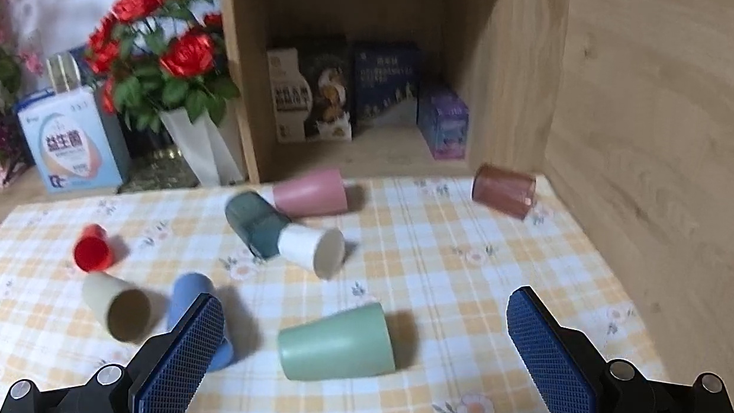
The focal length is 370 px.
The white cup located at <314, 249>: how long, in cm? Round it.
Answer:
Estimated 9 cm.
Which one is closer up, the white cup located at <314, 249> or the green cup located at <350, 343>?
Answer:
The green cup sits closer.
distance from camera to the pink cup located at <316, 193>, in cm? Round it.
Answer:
Approximately 53 cm.
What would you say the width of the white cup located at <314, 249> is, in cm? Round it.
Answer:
5 cm
